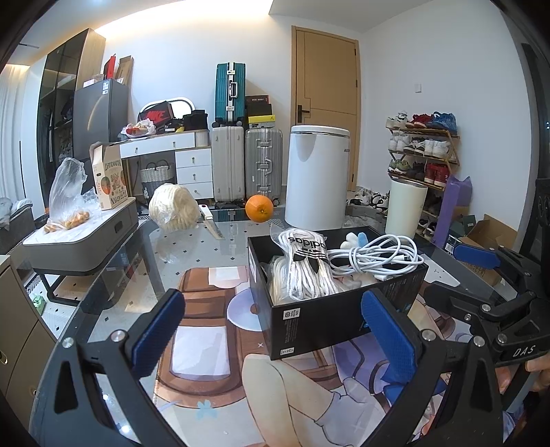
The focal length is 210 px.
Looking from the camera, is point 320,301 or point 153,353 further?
point 320,301

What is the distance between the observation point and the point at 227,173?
187.1cm

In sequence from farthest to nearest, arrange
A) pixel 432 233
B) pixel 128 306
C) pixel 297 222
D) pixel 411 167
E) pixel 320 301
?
pixel 411 167, pixel 432 233, pixel 297 222, pixel 128 306, pixel 320 301

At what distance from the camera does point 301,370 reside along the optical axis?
0.159m

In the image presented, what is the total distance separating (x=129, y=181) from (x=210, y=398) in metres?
2.224

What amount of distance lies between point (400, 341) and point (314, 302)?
88 millimetres

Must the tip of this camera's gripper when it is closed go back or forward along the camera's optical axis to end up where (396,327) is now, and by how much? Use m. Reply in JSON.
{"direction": "back", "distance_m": 0.060}

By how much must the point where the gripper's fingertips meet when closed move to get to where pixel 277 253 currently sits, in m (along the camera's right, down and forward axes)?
(0.004, -0.004, 0.127)

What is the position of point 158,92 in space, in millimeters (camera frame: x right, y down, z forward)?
(-1285, -1520, 1735)

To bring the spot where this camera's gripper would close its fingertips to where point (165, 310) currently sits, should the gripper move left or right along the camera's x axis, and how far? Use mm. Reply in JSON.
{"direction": "left", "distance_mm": 50}

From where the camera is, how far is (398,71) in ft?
4.763

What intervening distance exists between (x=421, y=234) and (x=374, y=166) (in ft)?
3.805

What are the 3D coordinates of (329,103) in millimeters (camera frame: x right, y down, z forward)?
(669, -1523, 2187)

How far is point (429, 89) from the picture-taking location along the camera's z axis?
118.3 centimetres

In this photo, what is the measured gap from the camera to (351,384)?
0.140 metres

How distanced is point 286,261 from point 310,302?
9.3 cm

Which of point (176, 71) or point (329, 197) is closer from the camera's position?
point (329, 197)

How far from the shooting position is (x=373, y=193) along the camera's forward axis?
212.6cm

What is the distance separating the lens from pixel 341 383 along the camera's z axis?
14.2 cm

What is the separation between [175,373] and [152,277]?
0.179 m

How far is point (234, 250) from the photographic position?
37.0 cm

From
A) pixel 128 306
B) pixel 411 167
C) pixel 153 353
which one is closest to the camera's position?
pixel 153 353

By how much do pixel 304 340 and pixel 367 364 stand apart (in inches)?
2.83

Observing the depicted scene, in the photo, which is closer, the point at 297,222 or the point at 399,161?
the point at 297,222

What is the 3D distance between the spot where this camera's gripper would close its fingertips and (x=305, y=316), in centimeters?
4.7

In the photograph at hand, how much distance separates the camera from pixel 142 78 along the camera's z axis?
160.4 centimetres

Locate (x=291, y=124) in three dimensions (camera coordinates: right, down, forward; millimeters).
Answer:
(203, -1196, 2233)
